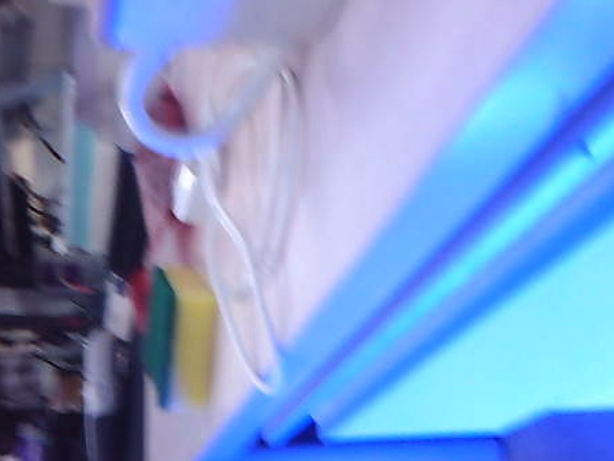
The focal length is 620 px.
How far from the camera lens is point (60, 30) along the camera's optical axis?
79.6cm

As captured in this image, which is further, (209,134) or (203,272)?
(203,272)

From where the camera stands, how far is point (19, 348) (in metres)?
1.418

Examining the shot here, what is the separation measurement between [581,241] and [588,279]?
0.128 ft

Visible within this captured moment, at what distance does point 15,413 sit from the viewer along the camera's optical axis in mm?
1615

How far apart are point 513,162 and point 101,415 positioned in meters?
0.789

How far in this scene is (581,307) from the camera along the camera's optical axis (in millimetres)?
256

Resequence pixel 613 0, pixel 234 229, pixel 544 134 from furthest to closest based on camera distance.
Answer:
pixel 234 229, pixel 544 134, pixel 613 0

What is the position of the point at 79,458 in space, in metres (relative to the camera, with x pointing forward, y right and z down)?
(1.665, -0.603, 0.607)

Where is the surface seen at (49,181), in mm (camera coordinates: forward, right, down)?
(1036, -427, -82)

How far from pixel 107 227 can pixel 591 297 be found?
2.175ft

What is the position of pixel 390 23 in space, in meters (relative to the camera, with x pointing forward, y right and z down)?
(0.181, 0.024, -0.060)

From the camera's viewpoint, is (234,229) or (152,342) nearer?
(234,229)

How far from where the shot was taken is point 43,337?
4.624 ft

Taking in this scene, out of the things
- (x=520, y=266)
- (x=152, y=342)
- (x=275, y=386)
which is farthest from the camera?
(x=152, y=342)

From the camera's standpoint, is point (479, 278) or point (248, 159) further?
point (248, 159)

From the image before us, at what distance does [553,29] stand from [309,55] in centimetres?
13.4

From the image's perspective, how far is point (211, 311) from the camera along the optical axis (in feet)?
1.255

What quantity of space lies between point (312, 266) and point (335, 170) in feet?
0.128

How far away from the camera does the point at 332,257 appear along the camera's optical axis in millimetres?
214

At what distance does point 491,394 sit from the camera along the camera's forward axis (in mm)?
363

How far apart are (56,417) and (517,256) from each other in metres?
1.683

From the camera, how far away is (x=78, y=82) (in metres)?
0.677
